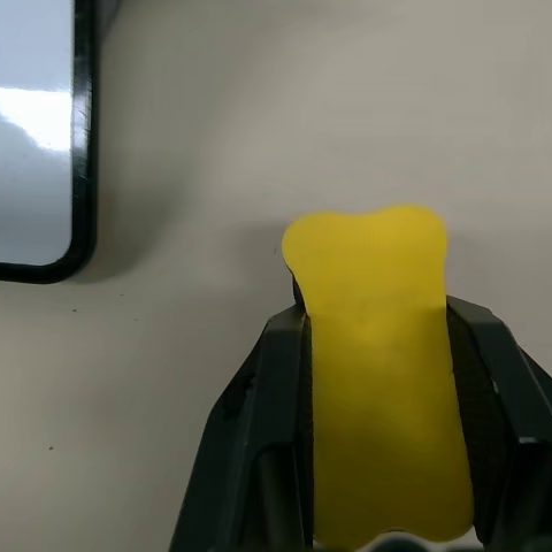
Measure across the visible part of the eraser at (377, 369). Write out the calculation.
True size: about 6.2 cm
Edge pixels: (361, 214), (395, 529)
Size in the image = sqrt((395 - 361)^2 + (529 - 214)^2) = 317 px
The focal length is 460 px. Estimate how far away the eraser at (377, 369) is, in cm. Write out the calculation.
Depth = focal length * true size / size in the image = 460 * 6.2 / 317 = 9.0 cm
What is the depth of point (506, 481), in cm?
6.4
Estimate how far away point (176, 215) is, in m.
0.111
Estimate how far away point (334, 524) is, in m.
0.076
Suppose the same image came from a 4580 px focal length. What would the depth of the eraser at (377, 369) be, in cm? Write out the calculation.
Depth = focal length * true size / size in the image = 4580 * 6.2 / 317 = 89.6 cm
